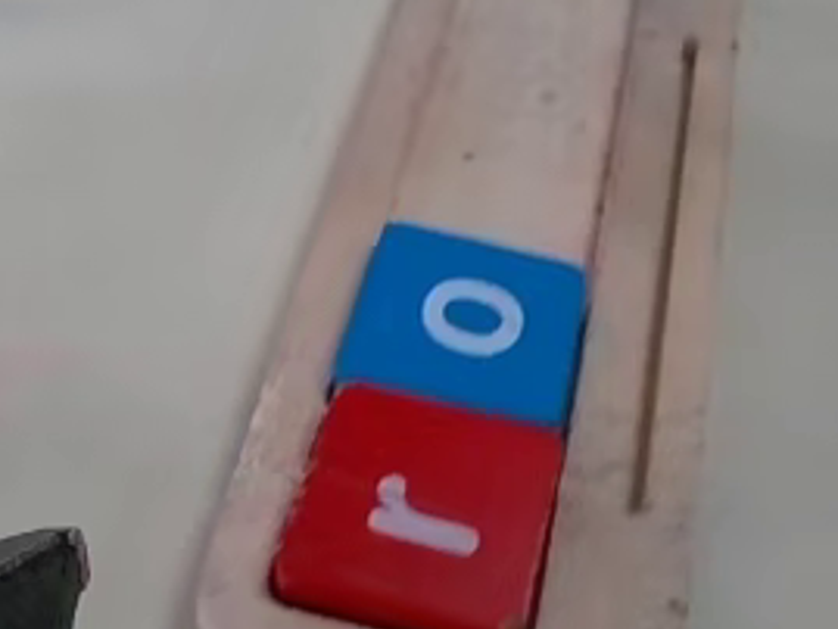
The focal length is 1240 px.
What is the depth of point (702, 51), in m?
0.221
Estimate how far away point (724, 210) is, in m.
0.198
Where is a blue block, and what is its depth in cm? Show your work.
Position in the image: (465, 325)
Edges: (358, 303), (578, 343)
Apparent size = sqrt((578 - 358)^2 + (343 - 303)^2) = 224 px
Actual size ≈ 3.1 cm
Depth = focal length * actual size / apparent size = 1240 * 3.1 / 224 = 17.2 cm
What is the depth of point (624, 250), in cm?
18.9
